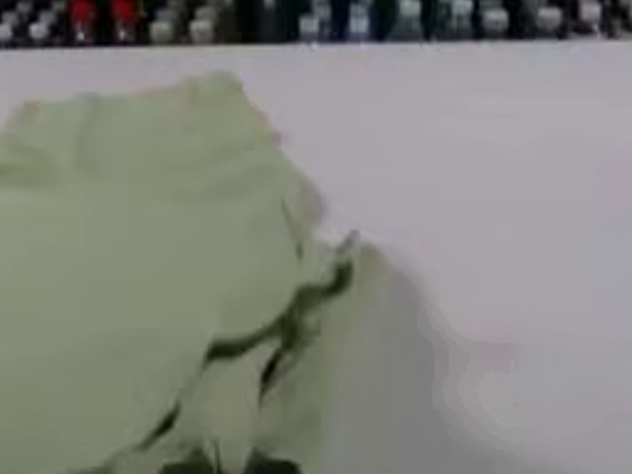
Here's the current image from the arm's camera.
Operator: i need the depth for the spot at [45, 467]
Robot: 30.6 centimeters.
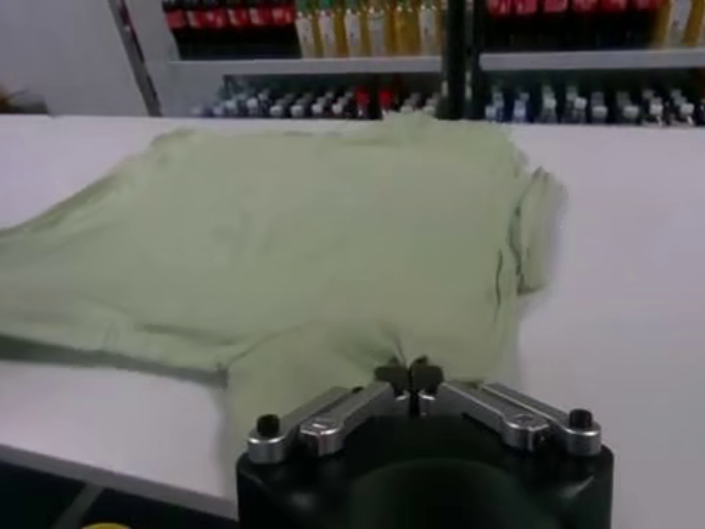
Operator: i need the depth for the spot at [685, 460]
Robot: 25.7 centimeters.
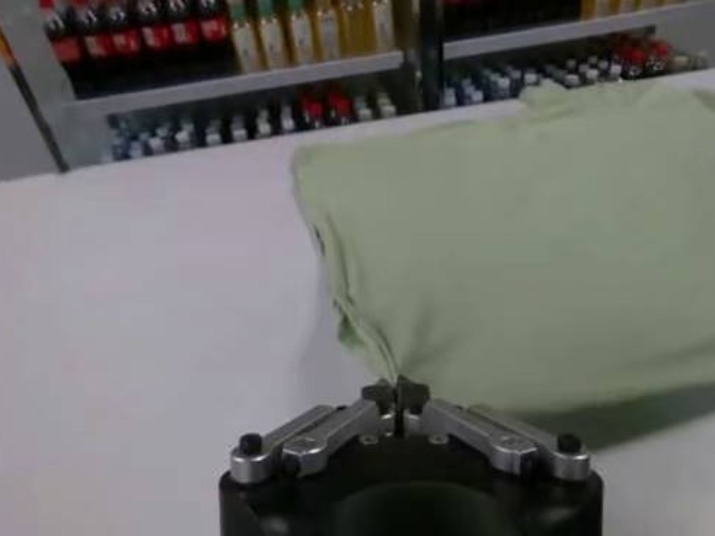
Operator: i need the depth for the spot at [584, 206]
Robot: 45.1 centimeters.
